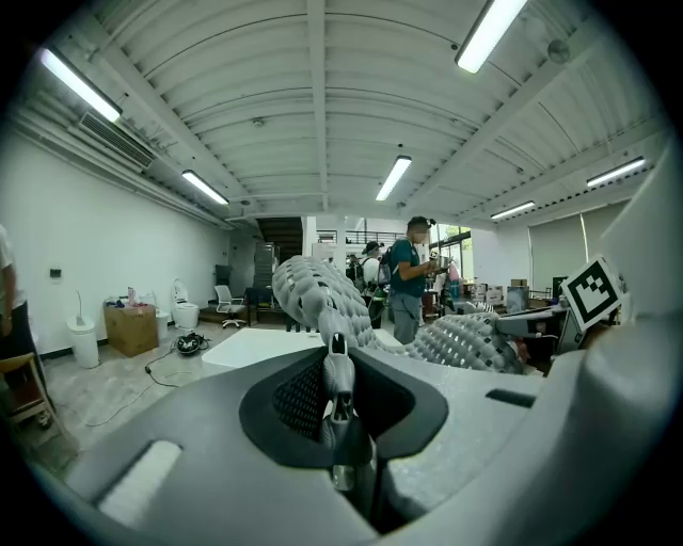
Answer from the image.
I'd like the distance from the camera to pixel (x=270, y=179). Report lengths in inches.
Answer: about 100.5 inches
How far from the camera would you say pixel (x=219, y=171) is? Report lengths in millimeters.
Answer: about 1955 millimeters
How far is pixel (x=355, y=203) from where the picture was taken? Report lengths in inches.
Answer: about 145.7 inches
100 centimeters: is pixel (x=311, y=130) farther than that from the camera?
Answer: yep
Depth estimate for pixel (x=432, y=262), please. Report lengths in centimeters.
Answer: about 127.0 centimeters
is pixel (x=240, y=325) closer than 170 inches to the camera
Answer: yep
